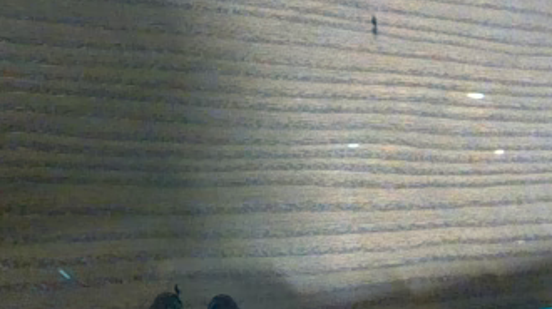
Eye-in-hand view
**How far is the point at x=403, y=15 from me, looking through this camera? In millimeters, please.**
roughly 148 mm

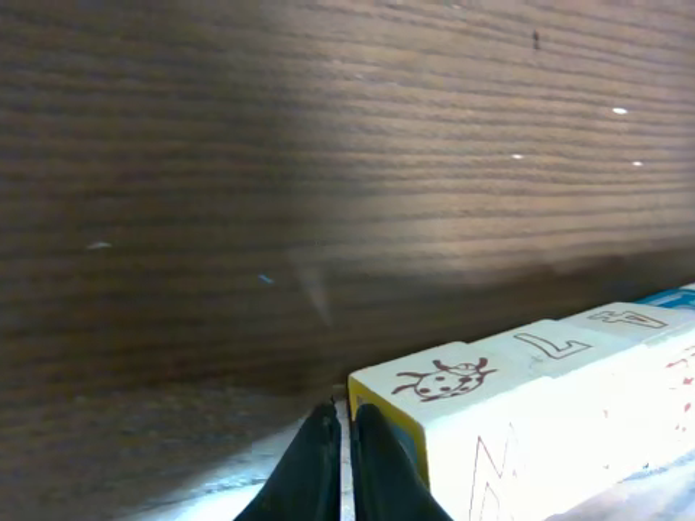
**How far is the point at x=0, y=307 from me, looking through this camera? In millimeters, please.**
roughly 79 mm

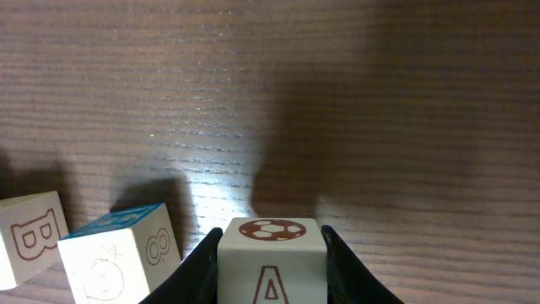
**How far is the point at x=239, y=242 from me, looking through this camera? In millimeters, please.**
roughly 78 mm

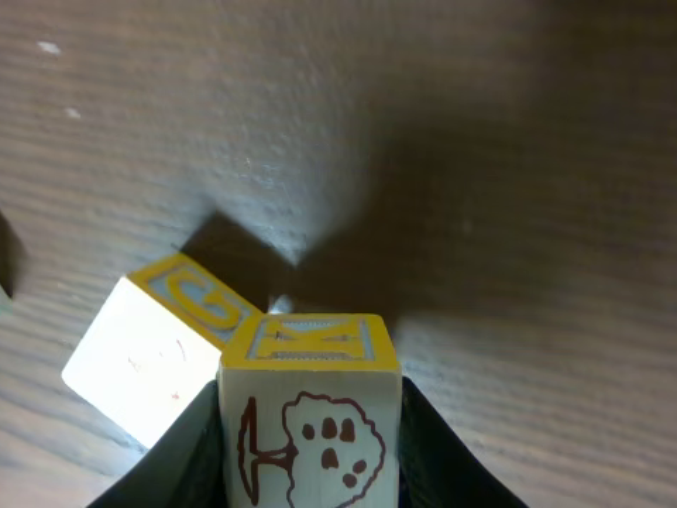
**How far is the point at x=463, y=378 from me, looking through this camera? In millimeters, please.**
roughly 120 mm

